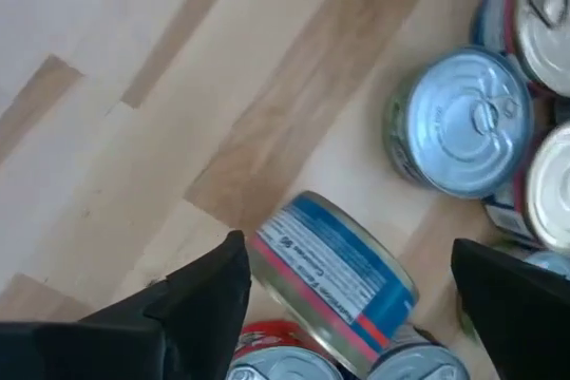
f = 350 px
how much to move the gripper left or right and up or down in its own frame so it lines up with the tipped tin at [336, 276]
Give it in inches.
Left: 0.2 inches, down: 0.8 inches.
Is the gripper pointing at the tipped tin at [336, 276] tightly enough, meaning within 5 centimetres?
yes
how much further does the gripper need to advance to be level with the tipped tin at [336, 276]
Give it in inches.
About 0.7 inches.
